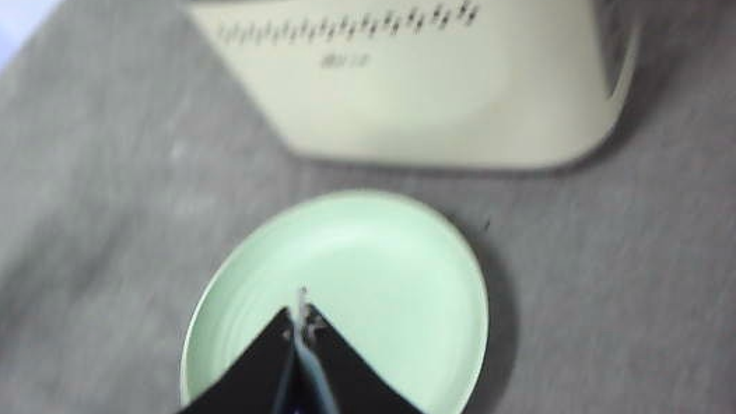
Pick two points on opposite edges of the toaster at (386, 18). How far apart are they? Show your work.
Physical span ~ 26.1 cm
Opposite edges: (192, 18), (634, 18)
Span in the image = 634 - 192 = 442 px
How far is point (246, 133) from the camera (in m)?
0.57
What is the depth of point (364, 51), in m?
0.35
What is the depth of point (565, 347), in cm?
33.6
